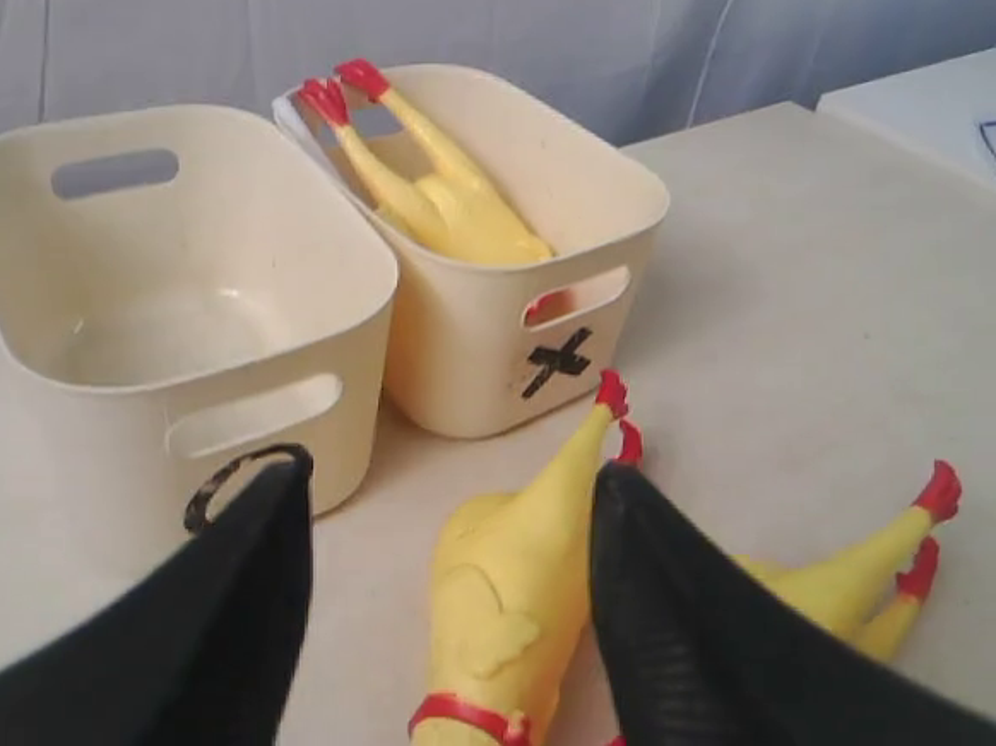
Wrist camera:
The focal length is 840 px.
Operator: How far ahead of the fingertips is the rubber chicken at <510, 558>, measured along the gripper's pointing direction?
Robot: about 19.2 cm
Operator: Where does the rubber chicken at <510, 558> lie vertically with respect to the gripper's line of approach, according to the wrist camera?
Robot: 15.4 cm down
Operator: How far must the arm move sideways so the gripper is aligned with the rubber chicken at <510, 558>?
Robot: 2.5 cm right
